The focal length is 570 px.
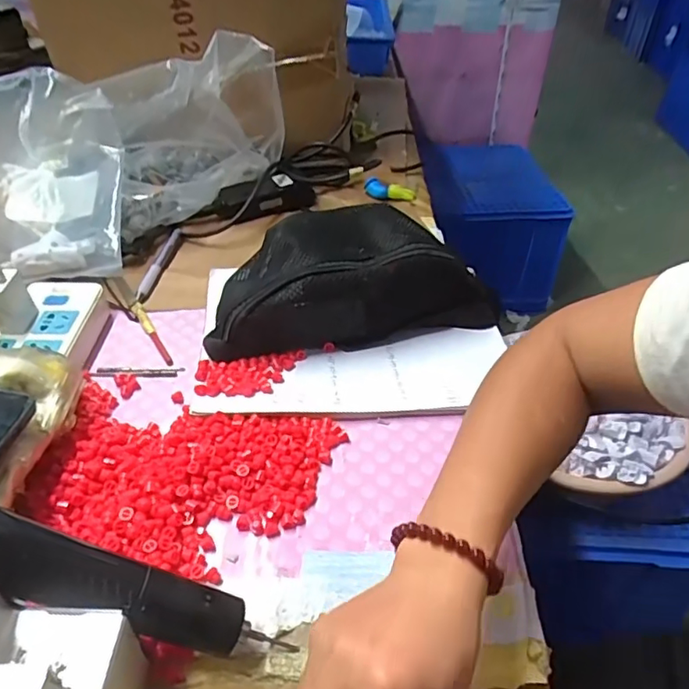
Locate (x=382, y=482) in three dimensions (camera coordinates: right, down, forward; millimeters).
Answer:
(30, 108, 442)

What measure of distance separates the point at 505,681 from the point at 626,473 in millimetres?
549

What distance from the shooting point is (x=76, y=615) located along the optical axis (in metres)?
0.282

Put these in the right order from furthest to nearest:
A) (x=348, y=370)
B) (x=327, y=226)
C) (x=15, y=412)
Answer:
(x=327, y=226) → (x=348, y=370) → (x=15, y=412)

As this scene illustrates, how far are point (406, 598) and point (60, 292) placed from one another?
0.491 metres

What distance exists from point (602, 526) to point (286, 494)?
2.072 ft

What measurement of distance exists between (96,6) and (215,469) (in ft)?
2.623

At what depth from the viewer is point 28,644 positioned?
0.893 ft

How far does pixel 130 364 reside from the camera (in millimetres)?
547

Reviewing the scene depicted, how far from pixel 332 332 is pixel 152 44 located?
2.019 ft

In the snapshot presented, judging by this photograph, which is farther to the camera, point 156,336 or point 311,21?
point 311,21

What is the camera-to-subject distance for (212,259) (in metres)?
0.705

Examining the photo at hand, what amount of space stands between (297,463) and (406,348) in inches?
6.91

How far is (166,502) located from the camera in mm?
405

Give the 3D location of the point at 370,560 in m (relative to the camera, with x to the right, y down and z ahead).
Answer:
(0.018, 0.150, 0.391)

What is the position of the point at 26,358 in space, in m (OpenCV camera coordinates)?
(-0.254, 0.011, 0.451)

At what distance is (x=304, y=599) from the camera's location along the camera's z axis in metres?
0.368

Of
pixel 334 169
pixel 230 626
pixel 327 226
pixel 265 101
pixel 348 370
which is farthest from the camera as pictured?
pixel 334 169

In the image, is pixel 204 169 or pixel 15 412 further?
pixel 204 169

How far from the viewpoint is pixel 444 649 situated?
23.9 centimetres

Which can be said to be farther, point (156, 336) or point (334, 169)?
point (334, 169)

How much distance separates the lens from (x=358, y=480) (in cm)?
44.2

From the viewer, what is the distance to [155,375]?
538 mm
